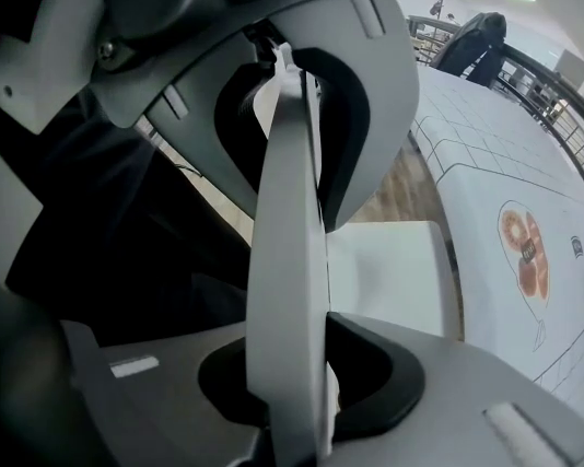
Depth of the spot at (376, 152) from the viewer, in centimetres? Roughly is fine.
About 6 centimetres.
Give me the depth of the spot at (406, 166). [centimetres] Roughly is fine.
Roughly 100 centimetres.
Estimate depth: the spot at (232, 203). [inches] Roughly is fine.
Estimated at 45 inches.
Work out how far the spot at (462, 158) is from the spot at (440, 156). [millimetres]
~32 millimetres
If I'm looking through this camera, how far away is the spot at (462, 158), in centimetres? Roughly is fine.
Around 15 centimetres.
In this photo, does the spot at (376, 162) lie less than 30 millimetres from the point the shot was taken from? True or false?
False.
